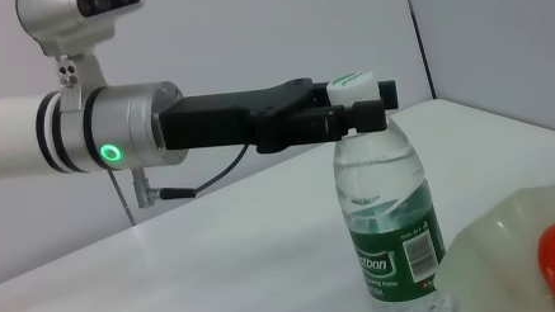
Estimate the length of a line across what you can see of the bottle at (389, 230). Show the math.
Physical size ≈ 5.6 cm
Edges: (353, 242), (434, 216)
Size in pixels = √((434 − 353)² + (242 − 216)²) = 85 px
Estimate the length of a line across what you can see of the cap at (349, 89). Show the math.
Physical size ≈ 3.2 cm
Edges: (327, 94), (377, 83)
Size in pixels = √((377 − 327)² + (94 − 83)²) = 51 px
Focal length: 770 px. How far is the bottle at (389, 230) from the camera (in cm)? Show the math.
Depth = focal length × physical size ÷ size in pixels = 770 × 5.6 ÷ 85 = 50.7 cm
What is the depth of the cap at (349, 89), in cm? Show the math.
Depth = focal length × physical size ÷ size in pixels = 770 × 3.2 ÷ 51 = 48.3 cm
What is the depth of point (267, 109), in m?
0.468
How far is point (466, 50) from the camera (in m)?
0.875
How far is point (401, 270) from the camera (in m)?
0.503
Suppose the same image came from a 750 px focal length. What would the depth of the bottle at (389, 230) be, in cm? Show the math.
Depth = focal length × physical size ÷ size in pixels = 750 × 5.6 ÷ 85 = 49.4 cm
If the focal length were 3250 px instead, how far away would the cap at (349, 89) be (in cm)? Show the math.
Depth = focal length × physical size ÷ size in pixels = 3250 × 3.2 ÷ 51 = 203.9 cm
